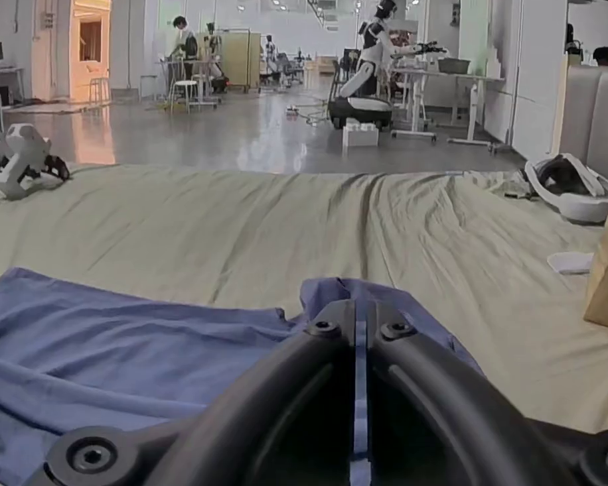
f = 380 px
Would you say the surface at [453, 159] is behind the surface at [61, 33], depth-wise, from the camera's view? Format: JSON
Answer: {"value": false}
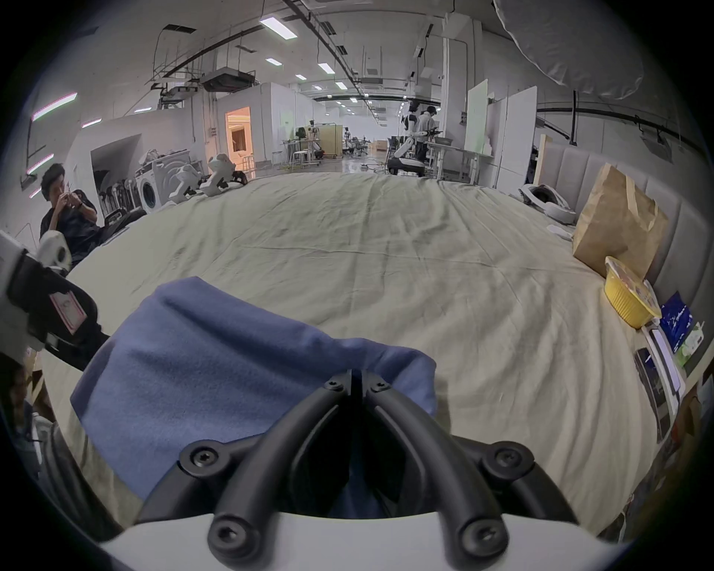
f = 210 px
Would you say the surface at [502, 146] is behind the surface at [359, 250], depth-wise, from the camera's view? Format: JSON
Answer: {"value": true}
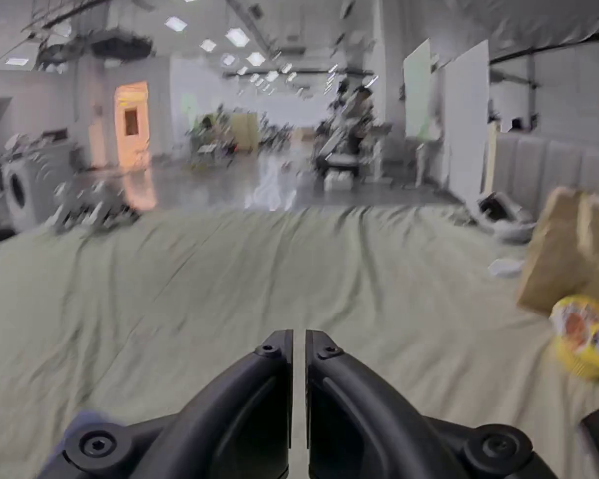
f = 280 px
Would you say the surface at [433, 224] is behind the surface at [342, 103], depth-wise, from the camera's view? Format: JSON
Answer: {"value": false}
